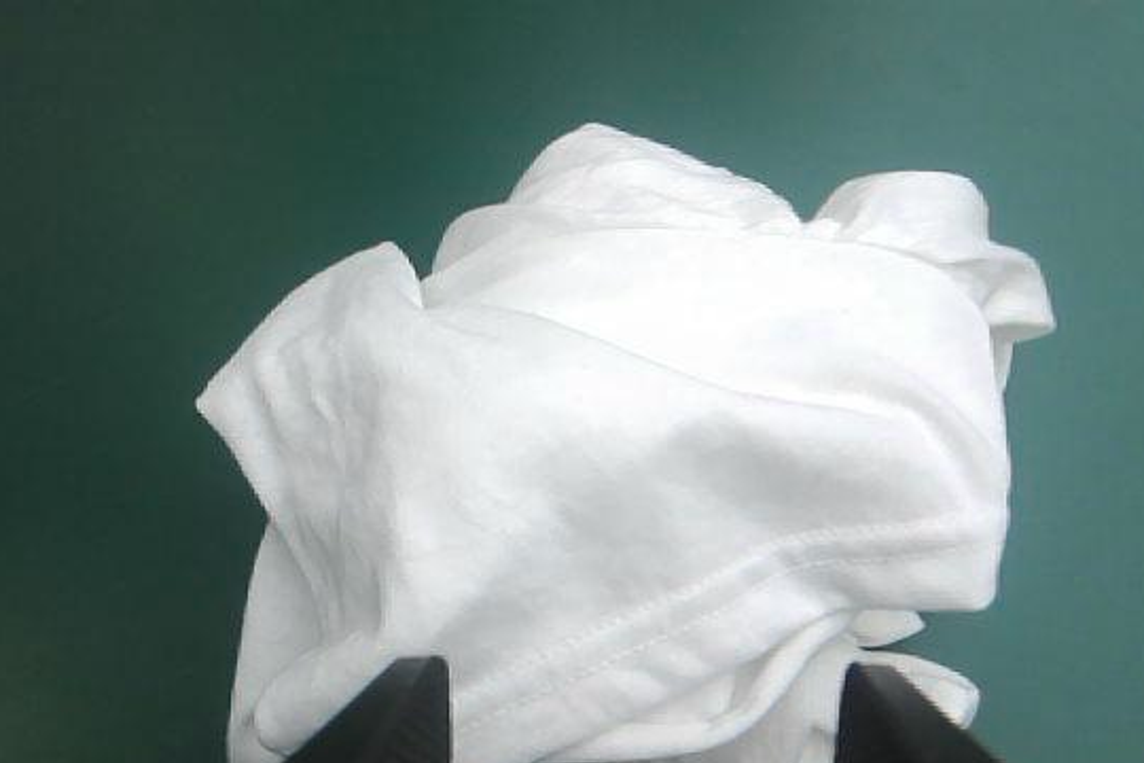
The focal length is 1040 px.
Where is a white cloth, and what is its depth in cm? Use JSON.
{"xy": [664, 454], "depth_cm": 19.6}
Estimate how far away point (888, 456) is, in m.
0.200
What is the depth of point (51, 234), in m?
0.326
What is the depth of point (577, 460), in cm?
19.5
